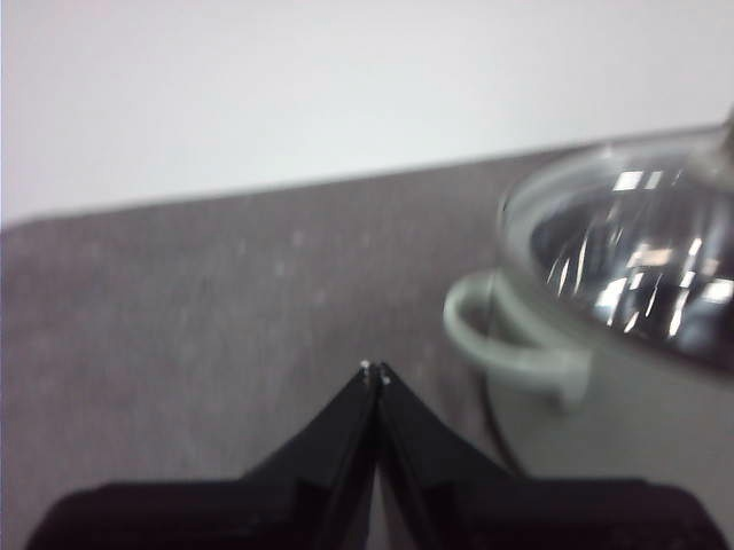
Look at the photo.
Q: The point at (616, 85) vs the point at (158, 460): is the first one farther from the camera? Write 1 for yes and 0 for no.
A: 1
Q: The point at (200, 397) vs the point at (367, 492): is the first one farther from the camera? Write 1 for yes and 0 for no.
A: 1
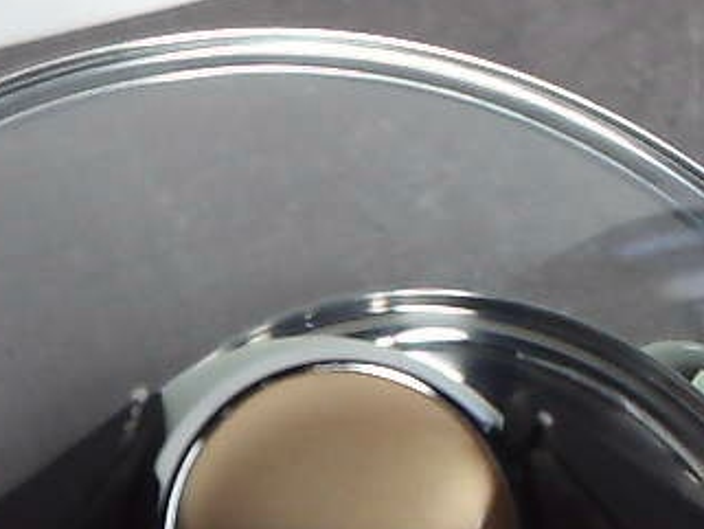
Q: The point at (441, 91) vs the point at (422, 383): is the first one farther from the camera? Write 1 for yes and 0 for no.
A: 1
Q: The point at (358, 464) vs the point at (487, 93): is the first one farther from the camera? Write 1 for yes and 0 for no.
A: 0
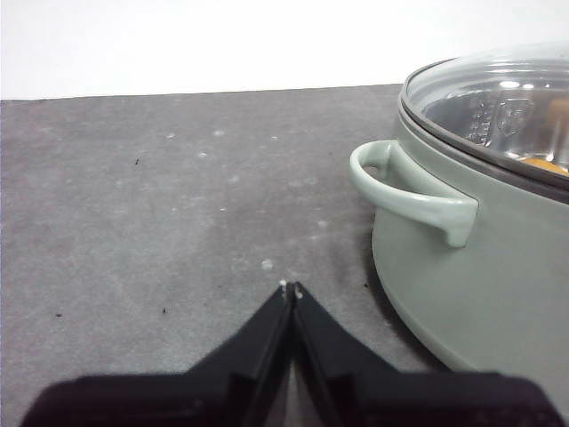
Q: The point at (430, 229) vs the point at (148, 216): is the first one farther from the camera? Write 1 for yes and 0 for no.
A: 0
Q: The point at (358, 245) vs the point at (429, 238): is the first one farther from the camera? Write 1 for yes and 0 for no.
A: 1
